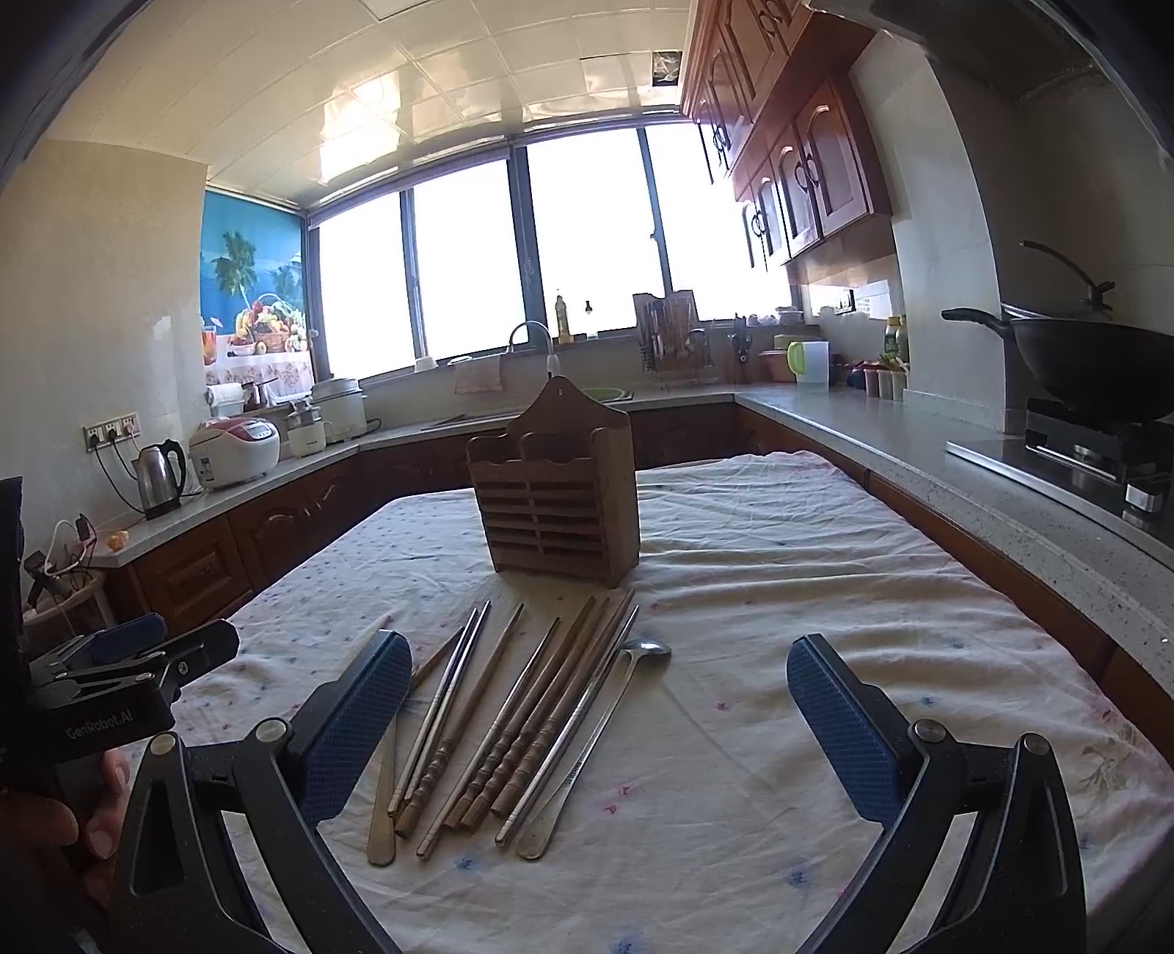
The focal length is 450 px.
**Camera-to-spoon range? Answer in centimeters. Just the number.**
15.4

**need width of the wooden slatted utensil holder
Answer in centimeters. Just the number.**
15.2

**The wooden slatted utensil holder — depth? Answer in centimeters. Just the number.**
37.8

